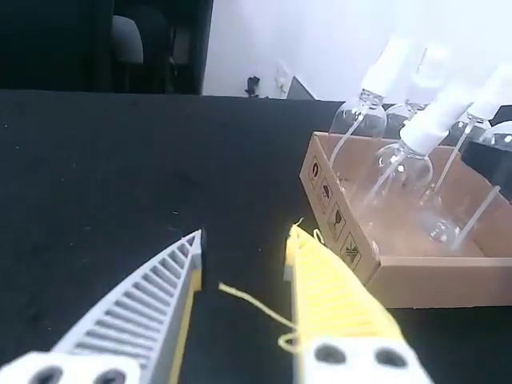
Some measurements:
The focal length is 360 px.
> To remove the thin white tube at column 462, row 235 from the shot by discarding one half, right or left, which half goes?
right
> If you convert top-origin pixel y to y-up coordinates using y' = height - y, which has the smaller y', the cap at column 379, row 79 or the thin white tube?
the thin white tube
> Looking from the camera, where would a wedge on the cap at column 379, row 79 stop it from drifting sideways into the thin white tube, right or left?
right
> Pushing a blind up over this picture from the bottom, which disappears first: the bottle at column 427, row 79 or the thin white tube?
the thin white tube
